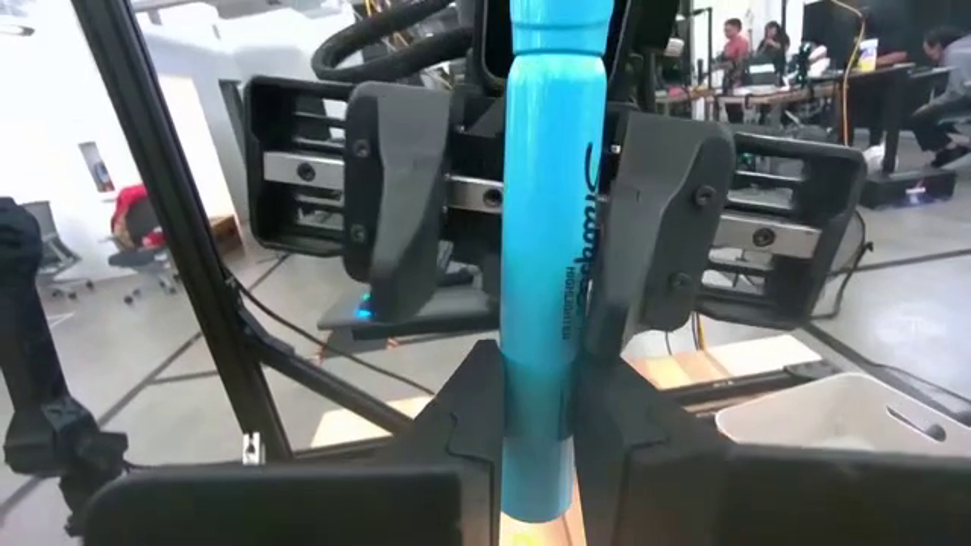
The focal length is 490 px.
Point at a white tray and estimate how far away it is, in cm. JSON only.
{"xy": [841, 411], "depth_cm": 55.2}
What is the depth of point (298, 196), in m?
0.17
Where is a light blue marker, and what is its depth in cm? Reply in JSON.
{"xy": [557, 76], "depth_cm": 7.7}
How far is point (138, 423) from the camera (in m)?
2.44
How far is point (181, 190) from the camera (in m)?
0.49
